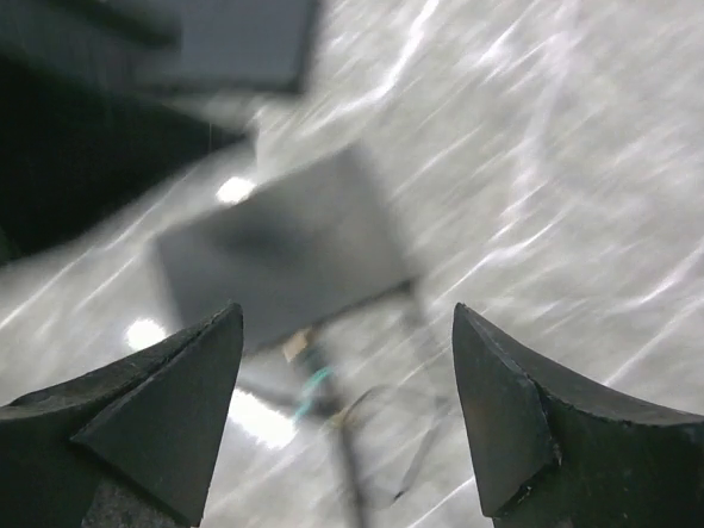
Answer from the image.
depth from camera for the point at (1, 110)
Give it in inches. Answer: 4in.
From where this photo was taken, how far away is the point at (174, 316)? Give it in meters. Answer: 0.31m.
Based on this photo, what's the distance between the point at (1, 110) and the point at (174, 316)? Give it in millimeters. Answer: 212mm.
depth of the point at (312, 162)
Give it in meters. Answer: 0.34m.
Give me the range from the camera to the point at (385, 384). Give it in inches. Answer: 12in.
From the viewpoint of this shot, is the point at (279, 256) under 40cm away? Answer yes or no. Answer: Yes.
